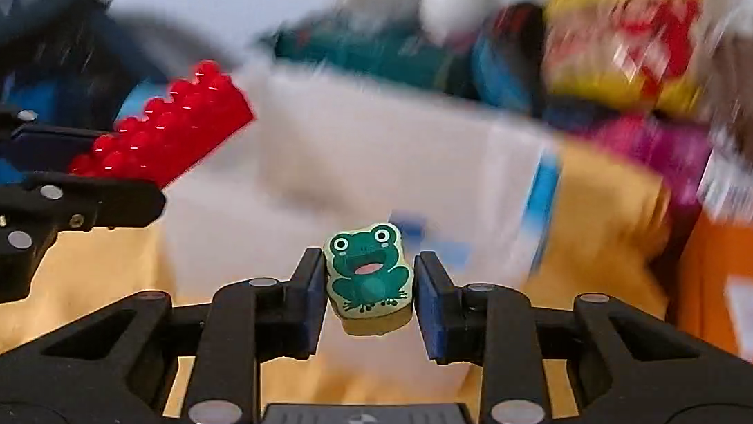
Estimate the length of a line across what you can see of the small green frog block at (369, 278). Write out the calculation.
Physical size ≈ 2.9 cm
Edge pixels: (358, 230), (383, 334)
Size in the image = √((383 − 358)² + (334 − 230)²) = 107 px
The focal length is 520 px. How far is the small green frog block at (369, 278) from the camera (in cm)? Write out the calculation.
Distance from the camera = focal length × physical size / size in the image = 520 × 2.9 / 107 = 14.1 cm
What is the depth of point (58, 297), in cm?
34.6
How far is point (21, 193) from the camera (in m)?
0.13
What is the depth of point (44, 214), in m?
0.13
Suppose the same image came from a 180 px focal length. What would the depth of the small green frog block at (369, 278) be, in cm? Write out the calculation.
Distance from the camera = focal length × physical size / size in the image = 180 × 2.9 / 107 = 4.9 cm
